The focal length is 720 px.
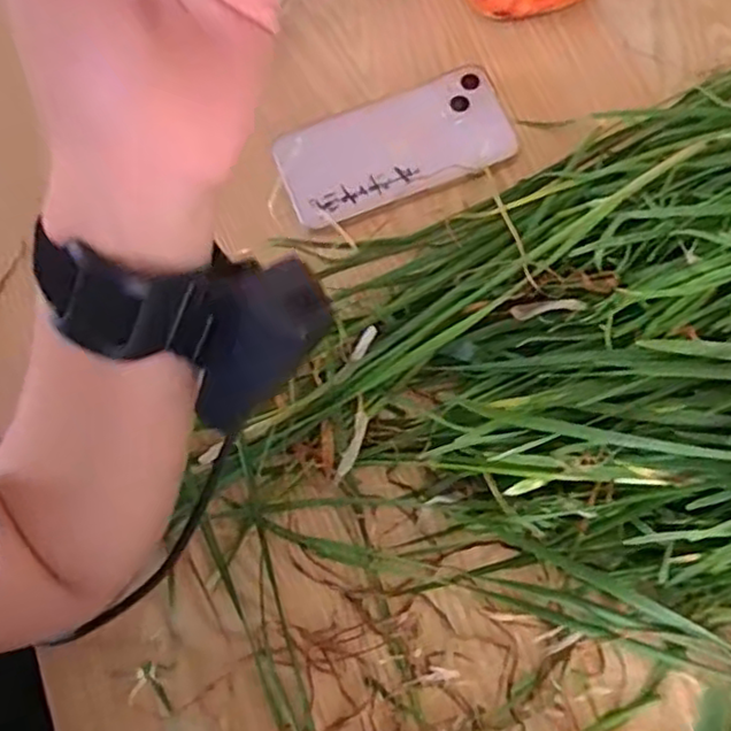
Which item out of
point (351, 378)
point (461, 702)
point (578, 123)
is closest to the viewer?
point (461, 702)

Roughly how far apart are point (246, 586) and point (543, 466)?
17.0 centimetres

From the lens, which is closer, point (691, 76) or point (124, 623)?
point (124, 623)

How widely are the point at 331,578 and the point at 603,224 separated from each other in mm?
242

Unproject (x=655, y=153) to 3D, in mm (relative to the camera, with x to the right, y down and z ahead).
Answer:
(164, -120, 407)

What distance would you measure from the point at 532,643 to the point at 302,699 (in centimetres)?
12.1

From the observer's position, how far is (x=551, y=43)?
1.611ft

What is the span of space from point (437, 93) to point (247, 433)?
0.818 feet

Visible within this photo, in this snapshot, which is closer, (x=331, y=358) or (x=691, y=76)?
(x=331, y=358)

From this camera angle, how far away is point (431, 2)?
49.8 centimetres

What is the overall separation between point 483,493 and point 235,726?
0.576ft

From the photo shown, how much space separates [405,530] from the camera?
0.390 meters

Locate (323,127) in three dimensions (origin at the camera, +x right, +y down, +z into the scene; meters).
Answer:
(-0.027, -0.155, 0.468)

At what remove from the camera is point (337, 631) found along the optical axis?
37.8 centimetres

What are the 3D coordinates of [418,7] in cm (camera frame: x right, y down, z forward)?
(3.7, -24.8, 49.8)

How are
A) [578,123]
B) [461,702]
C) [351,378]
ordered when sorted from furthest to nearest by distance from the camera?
[578,123], [351,378], [461,702]

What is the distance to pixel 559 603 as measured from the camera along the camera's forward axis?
0.368 meters

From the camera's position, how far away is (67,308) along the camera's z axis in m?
0.239

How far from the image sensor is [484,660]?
0.370 meters

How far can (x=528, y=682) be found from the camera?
1.193ft

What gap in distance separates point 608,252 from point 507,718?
24.7cm

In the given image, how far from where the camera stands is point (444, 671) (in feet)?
1.204

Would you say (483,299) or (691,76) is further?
(691,76)
